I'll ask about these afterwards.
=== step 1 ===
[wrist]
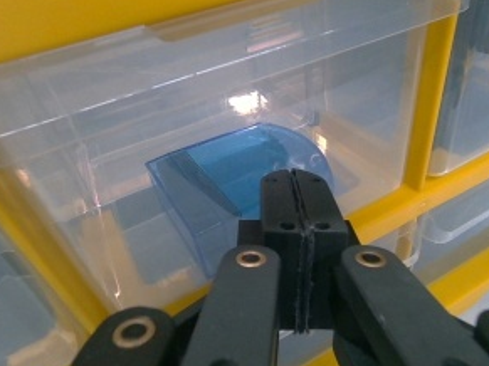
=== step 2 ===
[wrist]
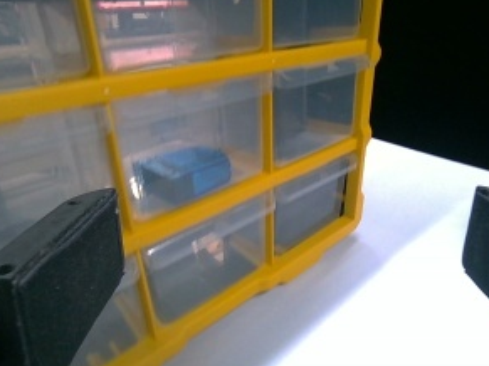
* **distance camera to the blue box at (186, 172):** 0.249 metres
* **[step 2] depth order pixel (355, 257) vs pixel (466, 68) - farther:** pixel (466, 68)
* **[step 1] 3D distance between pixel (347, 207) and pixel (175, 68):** 0.083 metres
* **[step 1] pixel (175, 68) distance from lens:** 0.074 metres
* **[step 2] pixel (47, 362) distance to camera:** 0.068 metres
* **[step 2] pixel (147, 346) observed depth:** 0.267 metres
